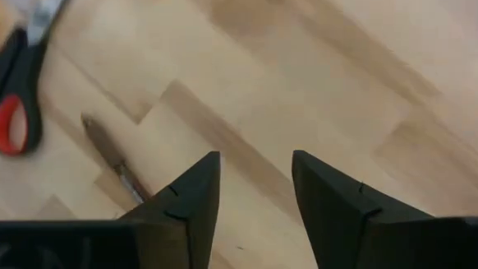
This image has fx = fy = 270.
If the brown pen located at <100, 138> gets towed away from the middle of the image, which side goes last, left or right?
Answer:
Right.
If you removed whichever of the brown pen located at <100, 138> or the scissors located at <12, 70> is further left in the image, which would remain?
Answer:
The brown pen.
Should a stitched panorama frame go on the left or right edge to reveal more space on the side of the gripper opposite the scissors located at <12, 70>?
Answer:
Right.
